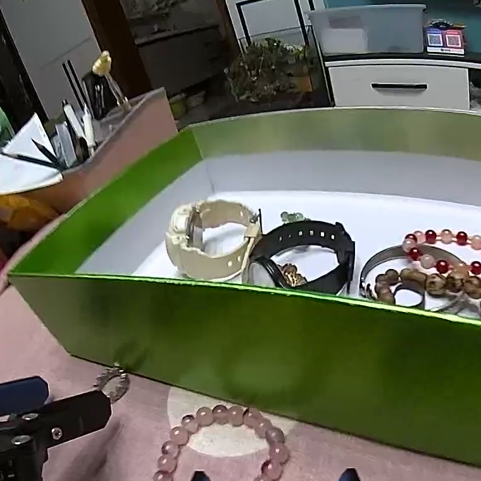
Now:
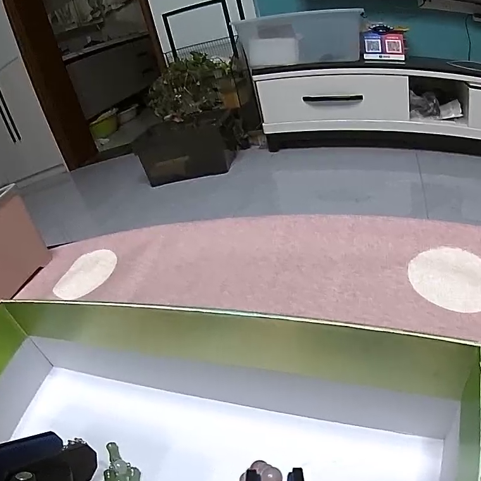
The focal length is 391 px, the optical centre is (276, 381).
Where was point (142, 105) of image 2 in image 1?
[209, 92]
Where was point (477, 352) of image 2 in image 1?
out of view
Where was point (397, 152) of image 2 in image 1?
hidden
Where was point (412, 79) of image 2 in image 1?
[471, 71]
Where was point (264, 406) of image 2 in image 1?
[402, 191]
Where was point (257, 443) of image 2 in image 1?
[400, 209]
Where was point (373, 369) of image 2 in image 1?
[477, 145]
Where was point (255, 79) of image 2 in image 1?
[327, 65]
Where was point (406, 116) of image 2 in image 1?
[466, 105]
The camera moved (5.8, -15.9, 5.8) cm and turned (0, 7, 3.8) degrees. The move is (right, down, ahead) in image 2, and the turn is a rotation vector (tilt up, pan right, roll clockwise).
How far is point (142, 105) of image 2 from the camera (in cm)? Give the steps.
In image 1: (209, 92)
Lens distortion: too large to triangulate
Estimated depth ≈ 267.8 cm
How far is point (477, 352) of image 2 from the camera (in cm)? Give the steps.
In image 1: out of view, so can't triangulate
Estimated depth ≈ 12.7 cm
